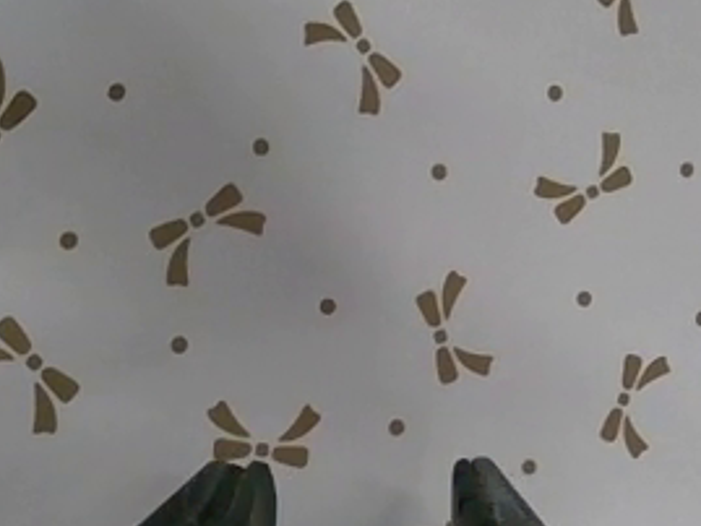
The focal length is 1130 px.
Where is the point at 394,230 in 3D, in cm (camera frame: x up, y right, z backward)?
(0.5, 0.7, -17.9)

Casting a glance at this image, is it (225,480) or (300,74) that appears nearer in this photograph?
(225,480)

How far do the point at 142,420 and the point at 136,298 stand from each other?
0.018 meters

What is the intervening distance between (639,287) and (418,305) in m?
0.040

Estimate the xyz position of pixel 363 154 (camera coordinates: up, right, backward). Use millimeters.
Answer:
(17, 2, -176)

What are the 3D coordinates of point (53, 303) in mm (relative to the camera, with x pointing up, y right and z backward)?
(-6, -42, -163)

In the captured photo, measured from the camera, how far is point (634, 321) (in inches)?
7.47

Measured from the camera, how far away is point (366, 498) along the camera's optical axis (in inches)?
7.06

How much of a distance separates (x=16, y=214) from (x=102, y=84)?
0.071 ft

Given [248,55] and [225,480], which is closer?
[225,480]

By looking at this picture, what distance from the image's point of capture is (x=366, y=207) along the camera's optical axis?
6.97 inches

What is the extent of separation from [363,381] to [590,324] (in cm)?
4.0

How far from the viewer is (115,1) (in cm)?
15.6

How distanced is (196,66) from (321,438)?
6.0cm

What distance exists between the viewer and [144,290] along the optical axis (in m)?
0.167

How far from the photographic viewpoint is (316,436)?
17.7 cm

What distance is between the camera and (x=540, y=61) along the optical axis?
18.3 centimetres

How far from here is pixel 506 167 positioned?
0.183 m

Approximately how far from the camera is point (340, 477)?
0.178m
